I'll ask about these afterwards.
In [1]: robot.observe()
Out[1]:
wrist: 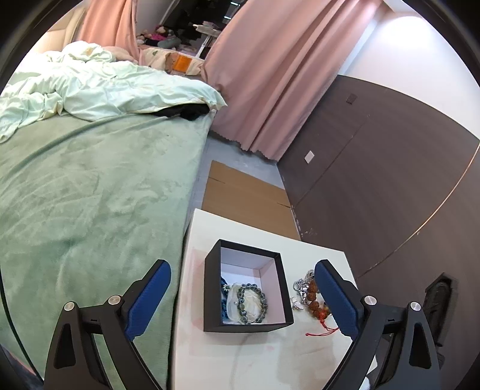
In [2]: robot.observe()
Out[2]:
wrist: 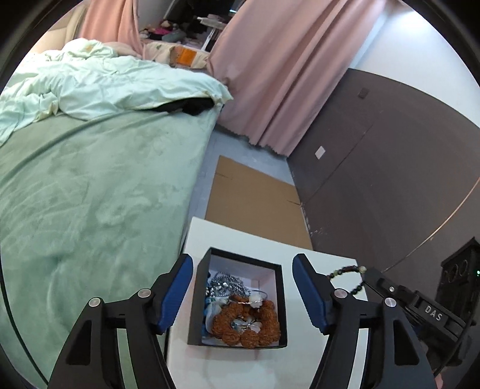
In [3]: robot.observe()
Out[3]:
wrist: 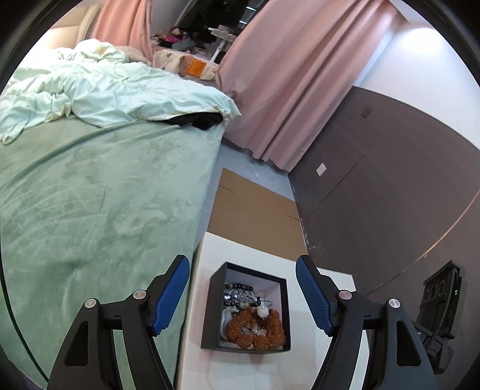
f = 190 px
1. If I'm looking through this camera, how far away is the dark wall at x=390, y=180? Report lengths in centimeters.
The dark wall at x=390, y=180 sits about 72.9 cm away.
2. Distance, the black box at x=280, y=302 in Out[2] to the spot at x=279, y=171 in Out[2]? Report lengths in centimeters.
Looks like 145.6 cm.
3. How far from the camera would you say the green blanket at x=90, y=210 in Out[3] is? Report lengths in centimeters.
Somewhere near 22.9 cm.
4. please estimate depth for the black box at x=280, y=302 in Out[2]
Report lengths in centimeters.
21.0 cm from the camera.
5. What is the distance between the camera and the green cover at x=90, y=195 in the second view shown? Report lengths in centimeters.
It's roughly 22.9 cm from the lens.
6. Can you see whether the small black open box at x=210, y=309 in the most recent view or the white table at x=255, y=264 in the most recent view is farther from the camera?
Looks like the white table.
